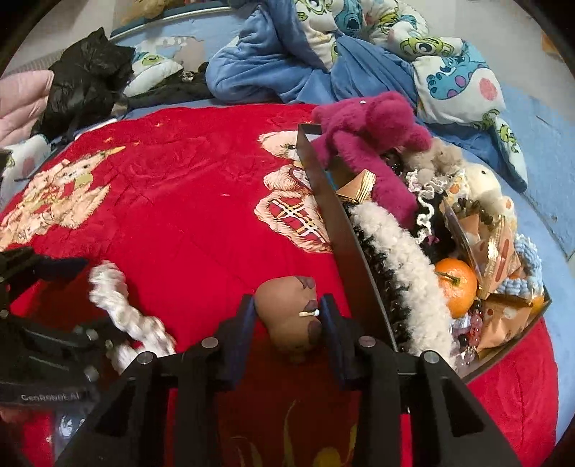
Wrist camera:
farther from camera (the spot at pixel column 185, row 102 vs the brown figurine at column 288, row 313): The spot at pixel column 185, row 102
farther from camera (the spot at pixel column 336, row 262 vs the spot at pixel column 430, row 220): The spot at pixel column 336, row 262
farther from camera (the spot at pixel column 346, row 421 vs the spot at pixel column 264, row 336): The spot at pixel column 264, row 336
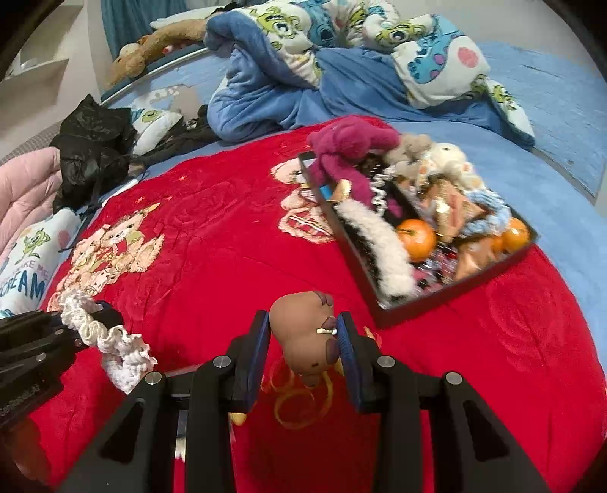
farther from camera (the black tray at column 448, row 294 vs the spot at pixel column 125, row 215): The spot at pixel column 125, row 215
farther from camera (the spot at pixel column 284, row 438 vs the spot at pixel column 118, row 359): The spot at pixel column 284, row 438
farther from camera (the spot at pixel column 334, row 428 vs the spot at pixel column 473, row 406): The spot at pixel column 334, row 428
